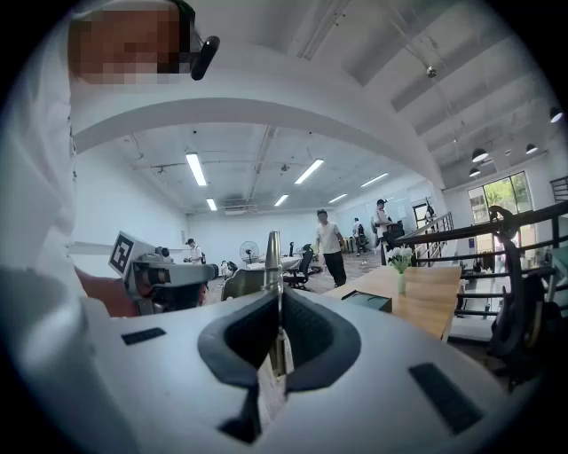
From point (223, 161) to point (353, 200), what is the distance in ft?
20.030

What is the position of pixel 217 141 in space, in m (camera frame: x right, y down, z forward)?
(-1.394, -1.765, 2.398)

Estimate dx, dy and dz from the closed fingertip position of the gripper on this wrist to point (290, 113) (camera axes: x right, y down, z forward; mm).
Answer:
(62, -932, 775)

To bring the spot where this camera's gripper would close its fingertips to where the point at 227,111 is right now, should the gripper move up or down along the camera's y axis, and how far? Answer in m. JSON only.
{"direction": "up", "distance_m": 0.883}

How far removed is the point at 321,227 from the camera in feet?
8.675

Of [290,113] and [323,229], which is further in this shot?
[323,229]

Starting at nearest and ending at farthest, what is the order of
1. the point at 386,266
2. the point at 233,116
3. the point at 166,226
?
1. the point at 233,116
2. the point at 386,266
3. the point at 166,226

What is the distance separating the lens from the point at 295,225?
6.339 m

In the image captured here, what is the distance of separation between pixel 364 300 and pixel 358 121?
5.555 ft

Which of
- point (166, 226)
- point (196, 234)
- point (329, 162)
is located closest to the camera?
point (166, 226)

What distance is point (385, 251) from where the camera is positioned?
2.692m

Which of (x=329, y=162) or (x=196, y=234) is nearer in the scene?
(x=329, y=162)

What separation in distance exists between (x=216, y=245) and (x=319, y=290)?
4468mm

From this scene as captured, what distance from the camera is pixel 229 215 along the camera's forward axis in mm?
5653

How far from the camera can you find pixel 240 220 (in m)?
5.735

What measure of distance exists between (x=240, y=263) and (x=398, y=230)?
5.420m

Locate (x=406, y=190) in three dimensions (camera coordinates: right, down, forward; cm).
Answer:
(483.9, -136.4, 411.5)

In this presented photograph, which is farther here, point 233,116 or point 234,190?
point 234,190

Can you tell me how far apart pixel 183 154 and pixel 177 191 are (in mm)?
1833

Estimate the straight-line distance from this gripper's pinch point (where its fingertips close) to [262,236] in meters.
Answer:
5.828

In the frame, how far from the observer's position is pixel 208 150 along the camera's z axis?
254.4 centimetres

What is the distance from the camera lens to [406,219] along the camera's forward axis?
163.56 inches

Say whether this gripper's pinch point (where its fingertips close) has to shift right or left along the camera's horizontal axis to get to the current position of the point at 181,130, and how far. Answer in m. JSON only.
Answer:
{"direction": "left", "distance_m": 1.885}

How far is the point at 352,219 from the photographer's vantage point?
637.3cm

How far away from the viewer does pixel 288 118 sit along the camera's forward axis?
36.36 inches

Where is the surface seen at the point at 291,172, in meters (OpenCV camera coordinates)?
(0.279, -1.874, 4.607)

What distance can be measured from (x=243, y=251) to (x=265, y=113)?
449.1 cm
